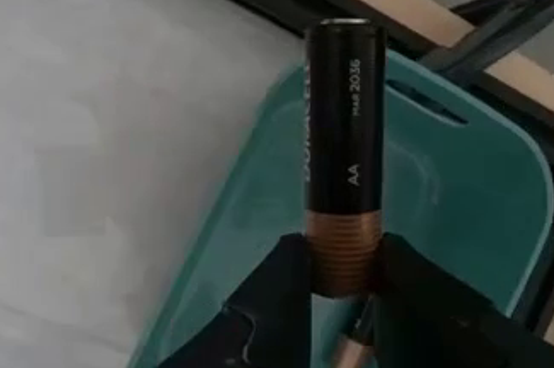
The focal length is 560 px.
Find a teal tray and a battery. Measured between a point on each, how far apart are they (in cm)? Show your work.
Teal tray: pixel (467, 196), depth ≈ 22.8 cm
Battery: pixel (345, 41), depth ≈ 9.8 cm
Gap across the image ≈ 7.4 cm
Depth gap = 22.8 - 9.8 = 13.0 cm
Distance = √(gap across the image² + depth gap²) = √(7.4² + 13.0²) = 15.0 cm
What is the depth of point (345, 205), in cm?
9.9
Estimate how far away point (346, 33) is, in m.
0.098
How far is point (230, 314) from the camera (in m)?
0.072
